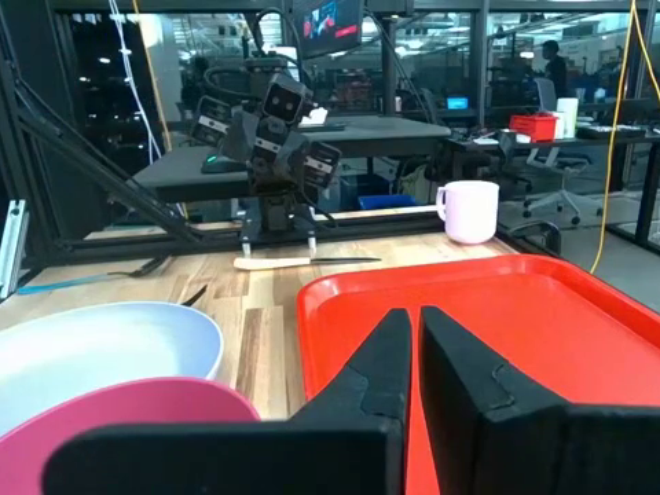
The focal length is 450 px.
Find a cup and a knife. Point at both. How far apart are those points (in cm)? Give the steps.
Cup: pixel (465, 197), depth ~ 72.8 cm
Knife: pixel (245, 263), depth ~ 68.4 cm
Gap in the image plane ~ 36.3 cm
Depth gap = 72.8 - 68.4 = 4.4 cm
Total distance = sqrt(gap in the image plane**2 + depth gap**2) = sqrt(36.3**2 + 4.4**2) = 36.6 cm
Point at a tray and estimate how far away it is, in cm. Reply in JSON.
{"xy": [602, 351], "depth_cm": 42.9}
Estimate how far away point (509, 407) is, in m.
0.06
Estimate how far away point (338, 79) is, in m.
3.50
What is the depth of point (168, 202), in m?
1.03
